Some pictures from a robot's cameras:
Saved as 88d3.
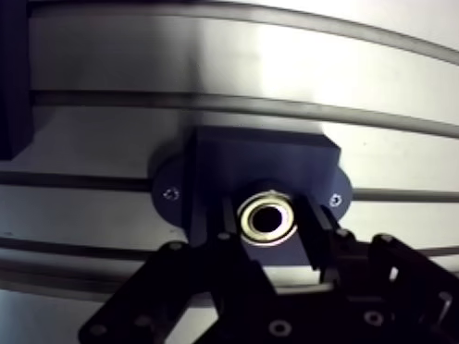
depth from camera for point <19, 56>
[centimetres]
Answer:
~15.0 cm.
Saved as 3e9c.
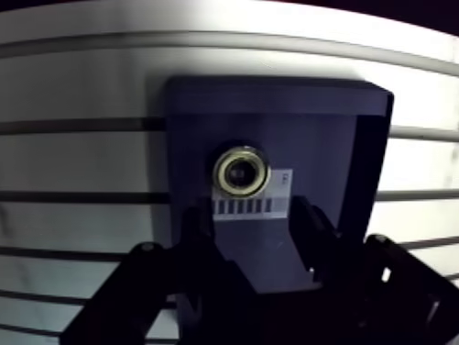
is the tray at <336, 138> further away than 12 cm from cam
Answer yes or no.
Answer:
Yes.
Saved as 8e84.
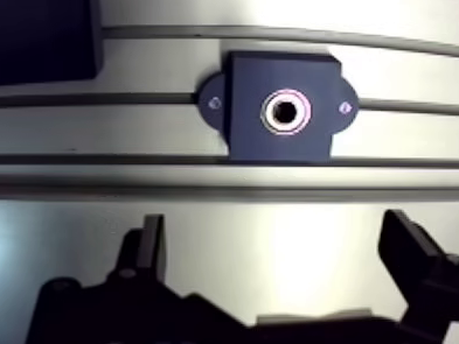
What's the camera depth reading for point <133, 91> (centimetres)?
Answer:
~31.6 cm.
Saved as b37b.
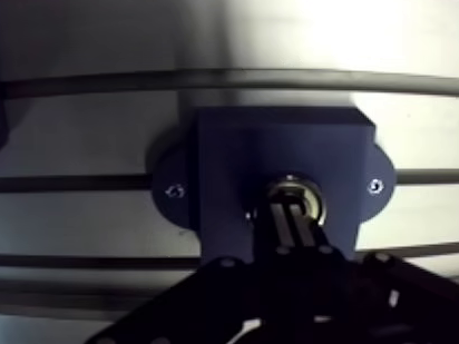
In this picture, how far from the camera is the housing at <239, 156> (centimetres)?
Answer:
~17.4 cm.
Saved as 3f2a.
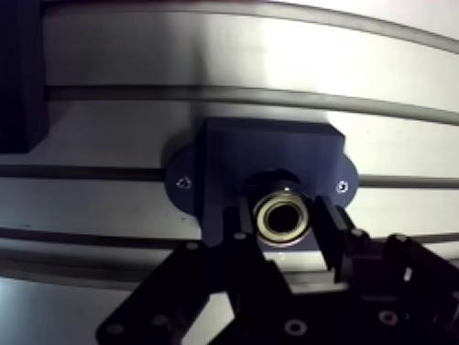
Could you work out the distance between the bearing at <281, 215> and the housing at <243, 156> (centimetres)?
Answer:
~3.7 cm.
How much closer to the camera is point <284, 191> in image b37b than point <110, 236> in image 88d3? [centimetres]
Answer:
3.3 cm.
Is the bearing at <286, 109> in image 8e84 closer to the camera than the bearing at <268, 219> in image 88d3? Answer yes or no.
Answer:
No.
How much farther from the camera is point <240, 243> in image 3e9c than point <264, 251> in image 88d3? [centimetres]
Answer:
4.5 cm.
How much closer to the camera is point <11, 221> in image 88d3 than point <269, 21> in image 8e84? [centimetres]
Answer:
9.9 cm.
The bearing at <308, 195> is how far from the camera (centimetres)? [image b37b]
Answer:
~17.7 cm.
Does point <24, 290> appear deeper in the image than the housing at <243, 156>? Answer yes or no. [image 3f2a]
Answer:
Yes.
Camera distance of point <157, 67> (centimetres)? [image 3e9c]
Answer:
~18.8 cm.
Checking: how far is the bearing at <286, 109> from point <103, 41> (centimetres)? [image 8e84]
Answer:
~13.7 cm.
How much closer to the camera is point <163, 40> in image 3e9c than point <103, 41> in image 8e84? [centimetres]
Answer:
10.9 cm.
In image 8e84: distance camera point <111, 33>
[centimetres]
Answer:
~30.0 cm.
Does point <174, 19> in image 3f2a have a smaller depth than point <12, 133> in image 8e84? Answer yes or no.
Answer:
Yes.
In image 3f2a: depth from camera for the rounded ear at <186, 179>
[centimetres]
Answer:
~19.9 cm.
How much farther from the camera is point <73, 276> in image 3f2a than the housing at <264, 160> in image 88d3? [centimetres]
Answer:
5.2 cm.
